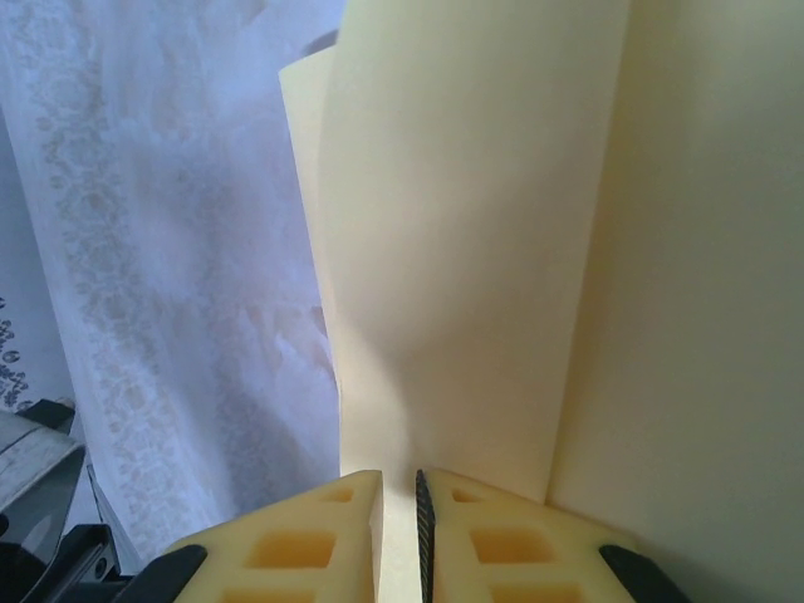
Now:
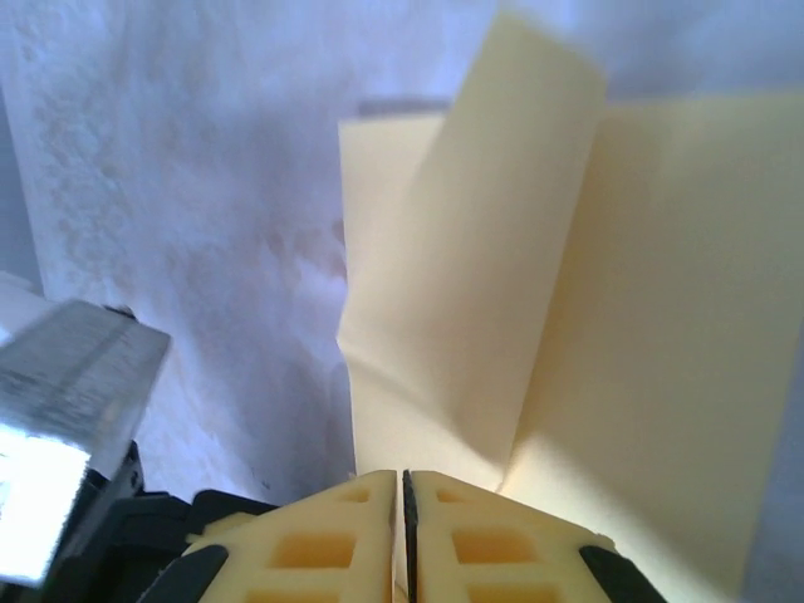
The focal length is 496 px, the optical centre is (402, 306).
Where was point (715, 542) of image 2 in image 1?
out of view
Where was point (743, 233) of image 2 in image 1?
out of view
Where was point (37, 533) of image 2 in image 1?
out of view
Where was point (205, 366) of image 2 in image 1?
[197, 421]
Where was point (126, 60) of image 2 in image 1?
[101, 91]
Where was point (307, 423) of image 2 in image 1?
hidden
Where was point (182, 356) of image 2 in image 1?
[176, 405]
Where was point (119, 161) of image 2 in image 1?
[104, 195]
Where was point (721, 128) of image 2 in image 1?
out of view
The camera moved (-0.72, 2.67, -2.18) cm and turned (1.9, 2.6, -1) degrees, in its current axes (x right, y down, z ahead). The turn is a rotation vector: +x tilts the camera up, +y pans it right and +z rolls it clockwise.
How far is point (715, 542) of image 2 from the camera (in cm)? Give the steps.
Match in image 1: out of view, so can't triangulate
Depth by eye ≈ 8.1 cm
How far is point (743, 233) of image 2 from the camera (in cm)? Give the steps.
Match in image 1: out of view, so can't triangulate
Depth by eye ≈ 7.0 cm
